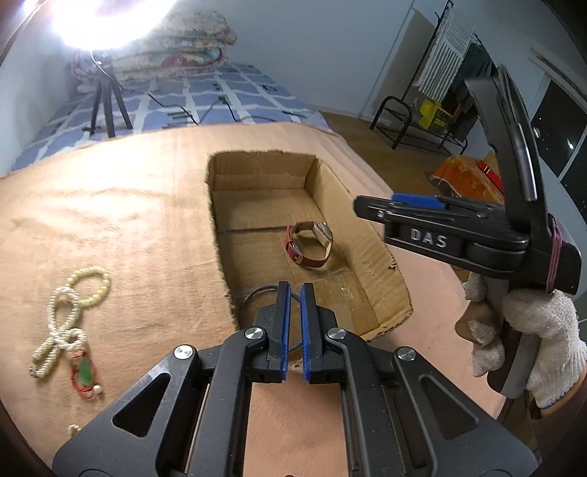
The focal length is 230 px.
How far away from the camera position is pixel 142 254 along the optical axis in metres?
0.219

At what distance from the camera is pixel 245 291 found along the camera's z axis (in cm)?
22.6

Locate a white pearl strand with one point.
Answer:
(61, 330)

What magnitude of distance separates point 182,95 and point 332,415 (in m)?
0.845

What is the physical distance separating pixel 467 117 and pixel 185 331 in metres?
2.704

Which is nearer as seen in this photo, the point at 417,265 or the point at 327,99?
the point at 417,265

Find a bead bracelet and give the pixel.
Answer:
[92,286]

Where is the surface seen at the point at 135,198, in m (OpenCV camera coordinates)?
(-0.225, -0.048, 0.263)

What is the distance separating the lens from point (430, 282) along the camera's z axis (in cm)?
31.8

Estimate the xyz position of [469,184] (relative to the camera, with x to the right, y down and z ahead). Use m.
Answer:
(1.209, -0.330, 1.190)

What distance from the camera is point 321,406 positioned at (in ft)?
0.559

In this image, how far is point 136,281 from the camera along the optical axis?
19.7 centimetres

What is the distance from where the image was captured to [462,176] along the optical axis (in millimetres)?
1223

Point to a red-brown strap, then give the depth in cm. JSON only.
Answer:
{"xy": [310, 244], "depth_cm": 29.2}

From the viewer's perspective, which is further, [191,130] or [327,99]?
[327,99]

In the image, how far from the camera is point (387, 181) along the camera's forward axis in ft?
4.034

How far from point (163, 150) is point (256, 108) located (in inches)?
14.25

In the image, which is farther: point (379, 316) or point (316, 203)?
point (316, 203)

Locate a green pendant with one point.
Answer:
(85, 372)

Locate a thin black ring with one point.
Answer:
(257, 294)

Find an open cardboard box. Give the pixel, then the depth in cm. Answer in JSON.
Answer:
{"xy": [371, 239], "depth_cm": 25.9}

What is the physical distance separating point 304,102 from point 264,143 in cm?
148.5

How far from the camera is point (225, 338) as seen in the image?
0.192 metres
